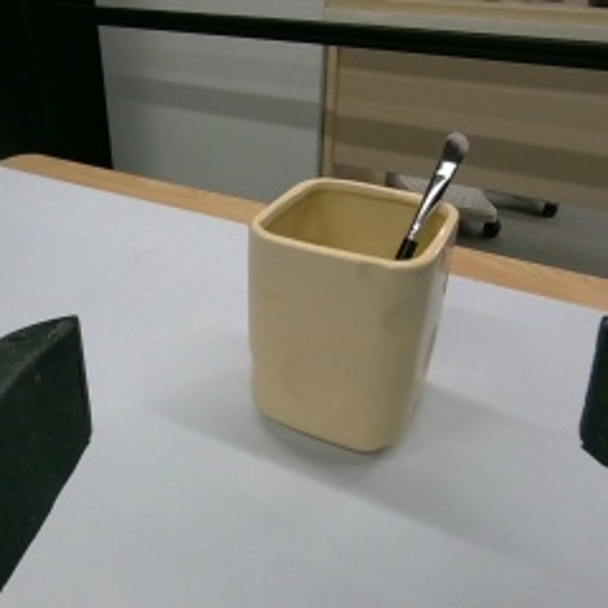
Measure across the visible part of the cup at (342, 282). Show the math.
Actual size ≈ 12.9 cm
Endpoints: (314, 437), (361, 183)
Size in pixels = √((361 − 314)² + (437 − 183)²) = 258 px
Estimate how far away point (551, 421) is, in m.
0.292
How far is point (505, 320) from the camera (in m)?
0.375
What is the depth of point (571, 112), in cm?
123.6
